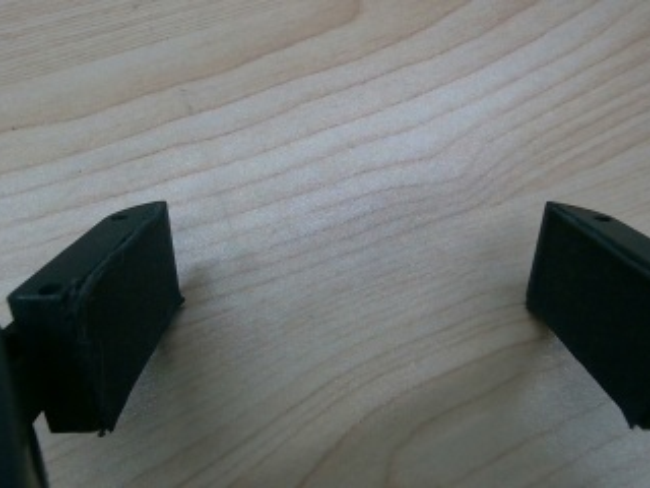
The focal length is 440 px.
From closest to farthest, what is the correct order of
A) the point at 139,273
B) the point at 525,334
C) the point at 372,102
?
the point at 139,273 < the point at 525,334 < the point at 372,102

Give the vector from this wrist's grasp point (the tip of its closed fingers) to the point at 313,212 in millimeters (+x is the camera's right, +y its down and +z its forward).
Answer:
(-8, -4, 8)

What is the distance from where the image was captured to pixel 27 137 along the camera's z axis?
124mm

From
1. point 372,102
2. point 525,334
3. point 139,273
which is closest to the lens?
point 139,273

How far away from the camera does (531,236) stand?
0.114m

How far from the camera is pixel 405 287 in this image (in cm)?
10.8

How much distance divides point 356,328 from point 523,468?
0.046 meters

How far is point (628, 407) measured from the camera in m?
0.072

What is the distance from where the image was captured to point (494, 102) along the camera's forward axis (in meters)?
0.131

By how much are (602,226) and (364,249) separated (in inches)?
2.05

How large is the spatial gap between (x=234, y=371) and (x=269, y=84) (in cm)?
8.3

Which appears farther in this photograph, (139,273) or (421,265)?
(421,265)

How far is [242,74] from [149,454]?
105mm

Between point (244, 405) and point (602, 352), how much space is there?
72 millimetres

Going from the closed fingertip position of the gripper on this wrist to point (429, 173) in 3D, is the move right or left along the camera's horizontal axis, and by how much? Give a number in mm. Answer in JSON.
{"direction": "right", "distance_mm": 23}

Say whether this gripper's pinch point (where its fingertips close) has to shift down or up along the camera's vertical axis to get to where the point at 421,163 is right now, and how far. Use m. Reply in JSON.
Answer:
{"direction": "up", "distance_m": 0.018}

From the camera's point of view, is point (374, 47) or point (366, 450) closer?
point (366, 450)

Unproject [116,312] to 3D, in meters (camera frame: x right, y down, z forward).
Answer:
(-0.034, 0.011, 0.072)

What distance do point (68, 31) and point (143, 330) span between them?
0.369 feet

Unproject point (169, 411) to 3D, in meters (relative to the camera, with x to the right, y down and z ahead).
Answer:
(-0.034, 0.037, 0.097)

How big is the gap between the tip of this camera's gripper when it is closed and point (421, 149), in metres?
0.035

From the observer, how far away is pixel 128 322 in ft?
0.248

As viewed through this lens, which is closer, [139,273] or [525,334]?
[139,273]

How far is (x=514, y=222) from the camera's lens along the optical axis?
0.116 m

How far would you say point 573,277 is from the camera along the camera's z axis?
0.083 m

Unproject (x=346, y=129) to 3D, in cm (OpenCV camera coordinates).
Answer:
(0.6, -3.3, 12.6)

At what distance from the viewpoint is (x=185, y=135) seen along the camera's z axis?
125 mm
